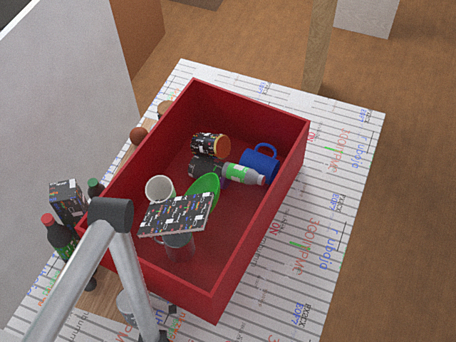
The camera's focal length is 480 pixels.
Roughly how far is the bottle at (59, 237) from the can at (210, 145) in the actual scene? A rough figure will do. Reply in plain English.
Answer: Roughly 0.5 m in a straight line.
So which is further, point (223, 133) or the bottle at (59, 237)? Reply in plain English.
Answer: Point (223, 133).
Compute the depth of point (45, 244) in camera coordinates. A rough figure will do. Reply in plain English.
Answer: The depth is 1.9 m.
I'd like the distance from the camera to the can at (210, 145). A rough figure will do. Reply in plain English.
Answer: I'd estimate 1.4 m.
